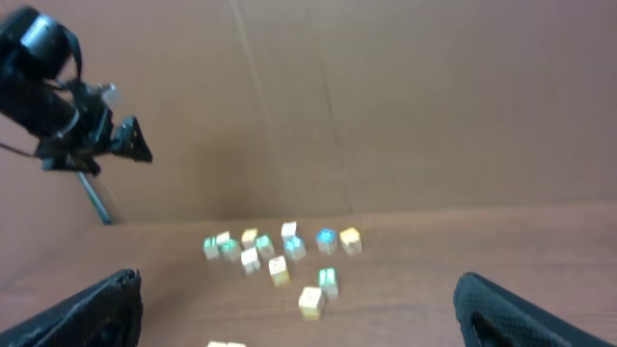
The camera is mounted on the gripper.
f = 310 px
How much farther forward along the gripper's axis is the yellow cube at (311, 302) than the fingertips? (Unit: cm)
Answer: approximately 28.6 centimetres
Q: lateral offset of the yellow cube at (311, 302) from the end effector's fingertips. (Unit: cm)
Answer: right by 0.8 centimetres
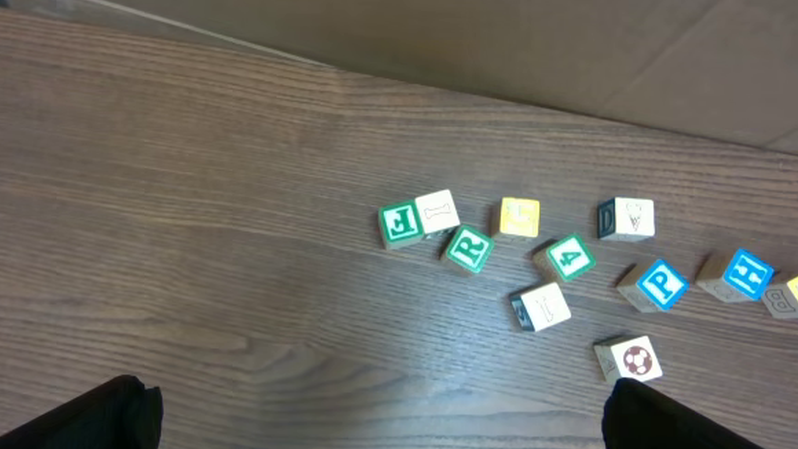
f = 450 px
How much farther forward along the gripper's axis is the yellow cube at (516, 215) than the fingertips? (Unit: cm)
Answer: approximately 25.9 centimetres
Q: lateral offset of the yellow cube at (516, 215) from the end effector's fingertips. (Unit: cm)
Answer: right by 12.0 centimetres
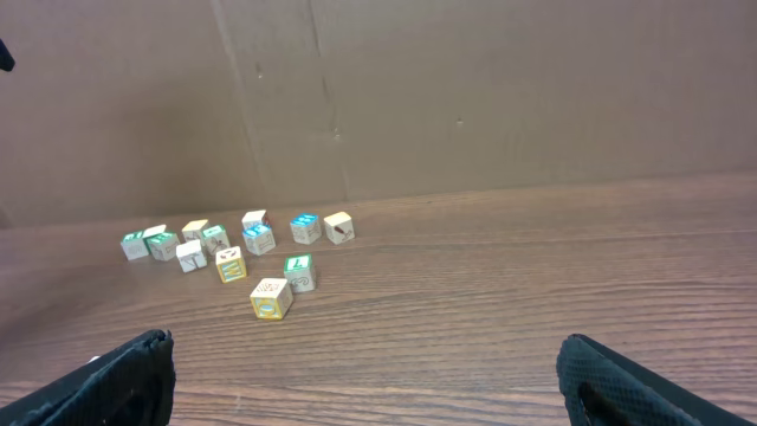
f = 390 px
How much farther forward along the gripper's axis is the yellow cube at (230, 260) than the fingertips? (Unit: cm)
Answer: approximately 33.0 centimetres
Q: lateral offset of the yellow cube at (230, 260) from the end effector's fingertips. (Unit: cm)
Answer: left by 18.0 centimetres
